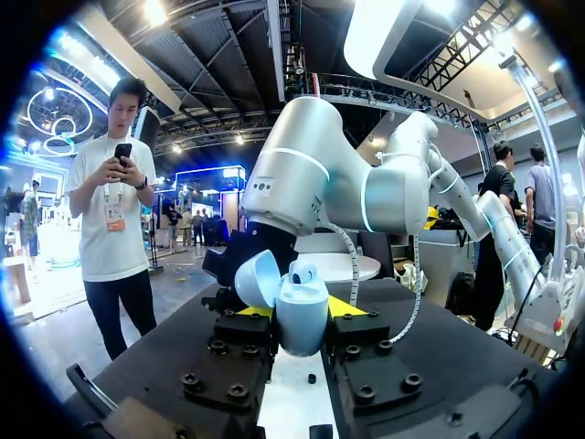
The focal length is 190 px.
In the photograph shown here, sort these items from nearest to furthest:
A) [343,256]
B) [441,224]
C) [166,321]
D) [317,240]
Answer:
[166,321] → [343,256] → [317,240] → [441,224]

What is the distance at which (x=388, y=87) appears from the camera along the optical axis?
2.92 metres

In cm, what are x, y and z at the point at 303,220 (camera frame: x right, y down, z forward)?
(0.2, -0.3, 19.8)

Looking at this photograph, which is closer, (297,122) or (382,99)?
(297,122)

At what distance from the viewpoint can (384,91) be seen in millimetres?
3009

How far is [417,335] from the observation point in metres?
0.28

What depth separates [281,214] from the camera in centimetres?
18.8

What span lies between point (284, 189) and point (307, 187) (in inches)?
0.99

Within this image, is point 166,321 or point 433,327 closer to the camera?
point 433,327

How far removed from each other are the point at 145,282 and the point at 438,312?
1107 mm

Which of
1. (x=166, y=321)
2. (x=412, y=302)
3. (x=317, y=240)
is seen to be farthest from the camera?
(x=317, y=240)

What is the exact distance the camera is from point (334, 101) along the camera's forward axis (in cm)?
301.6

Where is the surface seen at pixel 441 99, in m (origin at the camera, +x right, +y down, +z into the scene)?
(2.354, -2.087, 2.052)

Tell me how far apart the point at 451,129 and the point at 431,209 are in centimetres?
321.7

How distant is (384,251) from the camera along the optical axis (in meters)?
1.01

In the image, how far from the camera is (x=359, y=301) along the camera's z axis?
1.610ft

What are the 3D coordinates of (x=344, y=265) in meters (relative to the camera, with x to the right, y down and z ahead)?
(0.237, 0.231, 1.034)

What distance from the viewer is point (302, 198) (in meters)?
0.20

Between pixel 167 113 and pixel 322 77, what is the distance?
3388 millimetres

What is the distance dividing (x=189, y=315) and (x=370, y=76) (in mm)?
3363

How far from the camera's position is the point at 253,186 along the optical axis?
0.663ft

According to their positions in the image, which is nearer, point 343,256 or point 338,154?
point 338,154

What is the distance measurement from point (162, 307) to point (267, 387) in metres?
2.12
